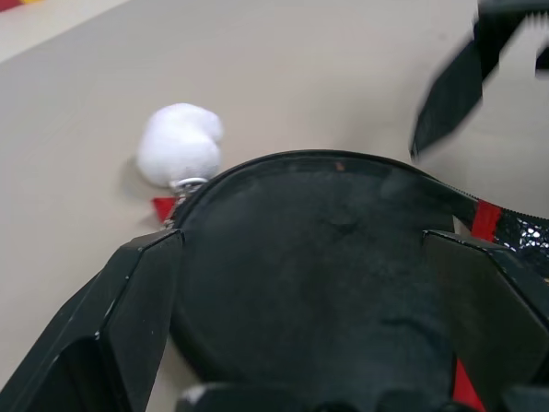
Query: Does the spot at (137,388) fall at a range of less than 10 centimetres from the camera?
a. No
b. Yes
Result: b.
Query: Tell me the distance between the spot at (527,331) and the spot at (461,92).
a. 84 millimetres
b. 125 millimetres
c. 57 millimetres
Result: b.
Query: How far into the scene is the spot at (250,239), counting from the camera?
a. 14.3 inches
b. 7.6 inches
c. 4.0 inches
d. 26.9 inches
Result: b.
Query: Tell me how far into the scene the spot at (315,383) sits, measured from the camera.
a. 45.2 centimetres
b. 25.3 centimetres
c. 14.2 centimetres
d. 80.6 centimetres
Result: c.
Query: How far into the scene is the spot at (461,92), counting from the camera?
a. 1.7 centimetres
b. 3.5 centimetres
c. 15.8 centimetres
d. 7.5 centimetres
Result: c.
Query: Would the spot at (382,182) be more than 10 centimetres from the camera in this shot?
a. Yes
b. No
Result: a.
